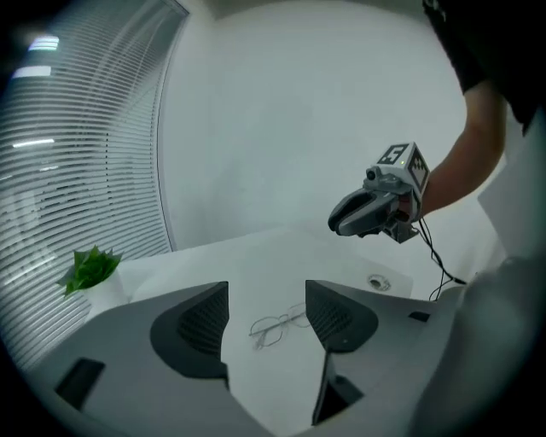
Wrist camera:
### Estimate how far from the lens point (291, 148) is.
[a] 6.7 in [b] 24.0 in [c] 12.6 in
b

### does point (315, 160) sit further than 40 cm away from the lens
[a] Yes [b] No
a

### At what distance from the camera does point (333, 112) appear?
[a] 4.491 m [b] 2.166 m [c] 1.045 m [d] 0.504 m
d

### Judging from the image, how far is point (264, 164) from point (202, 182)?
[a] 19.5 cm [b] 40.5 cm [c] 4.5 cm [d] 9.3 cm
b

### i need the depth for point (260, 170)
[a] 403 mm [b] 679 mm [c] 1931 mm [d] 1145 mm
b

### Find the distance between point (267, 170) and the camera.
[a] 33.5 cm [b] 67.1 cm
b

